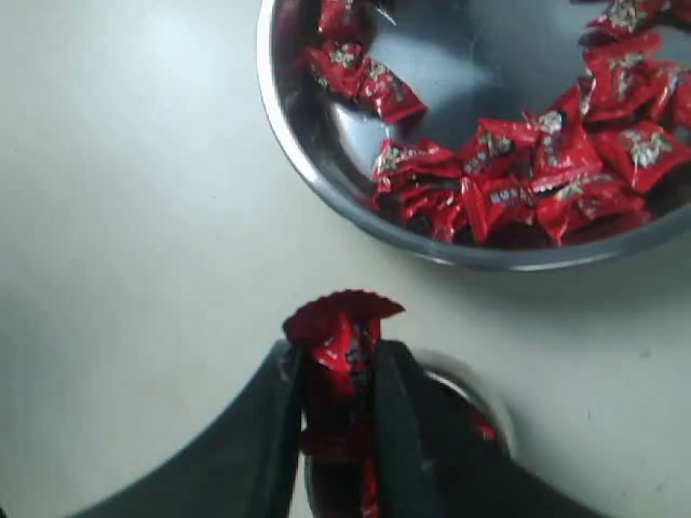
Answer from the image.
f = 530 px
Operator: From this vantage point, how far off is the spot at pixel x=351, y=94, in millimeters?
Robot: 256 mm
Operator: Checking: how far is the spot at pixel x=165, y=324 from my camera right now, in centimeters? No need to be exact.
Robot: 28 cm
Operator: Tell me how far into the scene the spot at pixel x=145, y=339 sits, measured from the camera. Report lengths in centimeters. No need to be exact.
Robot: 28 cm
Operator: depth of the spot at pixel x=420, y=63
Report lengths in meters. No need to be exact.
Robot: 0.27 m
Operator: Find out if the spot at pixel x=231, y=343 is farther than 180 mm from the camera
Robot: Yep
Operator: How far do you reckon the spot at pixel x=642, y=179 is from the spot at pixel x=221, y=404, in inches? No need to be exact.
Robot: 8 in
